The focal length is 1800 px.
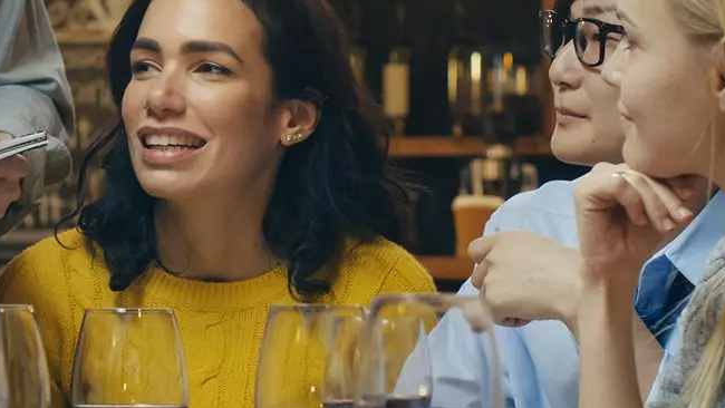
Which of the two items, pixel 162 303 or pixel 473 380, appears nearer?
pixel 473 380

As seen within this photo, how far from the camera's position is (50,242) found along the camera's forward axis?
9.00 feet

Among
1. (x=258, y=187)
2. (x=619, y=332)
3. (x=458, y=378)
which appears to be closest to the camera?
(x=458, y=378)

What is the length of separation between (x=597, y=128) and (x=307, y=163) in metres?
0.51

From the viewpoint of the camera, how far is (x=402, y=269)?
2795 millimetres

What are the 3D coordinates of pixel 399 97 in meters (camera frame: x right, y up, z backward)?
(0.11, 0.33, -5.52)

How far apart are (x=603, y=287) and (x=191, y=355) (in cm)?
99

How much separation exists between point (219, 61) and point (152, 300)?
387mm

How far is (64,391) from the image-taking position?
250cm

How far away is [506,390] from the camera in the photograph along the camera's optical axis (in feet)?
7.81

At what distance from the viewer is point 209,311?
2.68 m

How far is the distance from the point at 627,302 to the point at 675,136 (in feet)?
1.06

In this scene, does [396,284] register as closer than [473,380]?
No

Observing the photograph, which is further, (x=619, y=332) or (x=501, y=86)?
(x=501, y=86)

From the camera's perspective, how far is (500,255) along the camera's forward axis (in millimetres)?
2018

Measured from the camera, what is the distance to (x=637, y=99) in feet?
6.60

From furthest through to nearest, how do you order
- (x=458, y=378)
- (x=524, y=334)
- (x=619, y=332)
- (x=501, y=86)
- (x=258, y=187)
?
(x=501, y=86) → (x=258, y=187) → (x=524, y=334) → (x=619, y=332) → (x=458, y=378)

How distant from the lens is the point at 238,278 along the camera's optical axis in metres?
2.75

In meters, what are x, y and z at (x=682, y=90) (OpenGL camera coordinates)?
(0.35, 0.12, -1.99)

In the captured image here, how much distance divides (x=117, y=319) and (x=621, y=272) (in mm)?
491

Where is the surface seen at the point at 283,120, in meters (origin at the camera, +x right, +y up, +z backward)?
(-0.13, 0.13, -2.90)

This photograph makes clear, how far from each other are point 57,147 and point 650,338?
3.34 ft

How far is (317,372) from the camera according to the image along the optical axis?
1.51 meters
